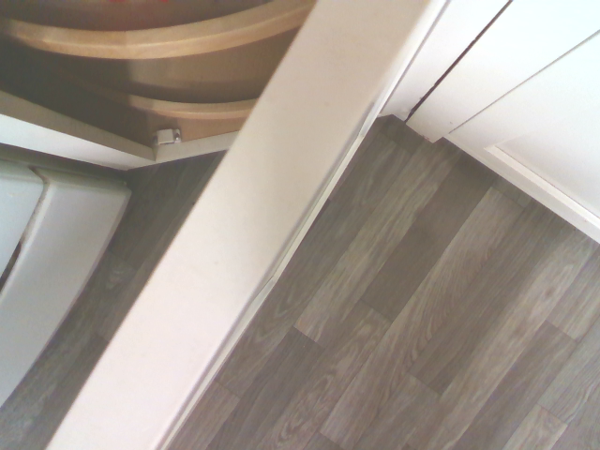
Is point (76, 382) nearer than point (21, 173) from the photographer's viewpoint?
No

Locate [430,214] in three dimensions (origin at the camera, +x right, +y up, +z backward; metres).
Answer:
(0.209, 0.009, -0.918)

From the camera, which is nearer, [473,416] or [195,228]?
[195,228]

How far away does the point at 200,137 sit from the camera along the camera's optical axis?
2.868 feet

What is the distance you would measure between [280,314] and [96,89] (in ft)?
1.449

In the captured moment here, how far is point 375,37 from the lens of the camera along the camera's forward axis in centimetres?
11.3

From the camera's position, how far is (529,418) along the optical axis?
927mm

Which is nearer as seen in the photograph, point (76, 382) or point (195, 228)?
point (195, 228)

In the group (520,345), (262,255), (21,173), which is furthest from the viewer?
(520,345)

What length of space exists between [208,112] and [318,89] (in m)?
0.720

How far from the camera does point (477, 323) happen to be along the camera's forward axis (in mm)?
923

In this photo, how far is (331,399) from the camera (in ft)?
3.074

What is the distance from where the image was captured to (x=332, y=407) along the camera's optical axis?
93.7 cm

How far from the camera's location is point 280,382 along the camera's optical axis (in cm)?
93.9

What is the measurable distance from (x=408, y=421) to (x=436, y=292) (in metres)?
0.217

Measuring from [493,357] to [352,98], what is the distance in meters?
0.900

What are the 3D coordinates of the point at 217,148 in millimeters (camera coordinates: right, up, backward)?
(-130, 111, -887)

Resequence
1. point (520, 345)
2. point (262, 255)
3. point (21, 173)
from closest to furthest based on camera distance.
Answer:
1. point (262, 255)
2. point (21, 173)
3. point (520, 345)

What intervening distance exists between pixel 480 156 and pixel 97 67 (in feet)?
1.795

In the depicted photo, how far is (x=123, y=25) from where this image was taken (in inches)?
19.61

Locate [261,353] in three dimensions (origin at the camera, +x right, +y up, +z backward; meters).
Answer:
(-0.066, -0.221, -0.938)

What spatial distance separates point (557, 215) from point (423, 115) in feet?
0.940

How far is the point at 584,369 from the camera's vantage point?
3.022 ft
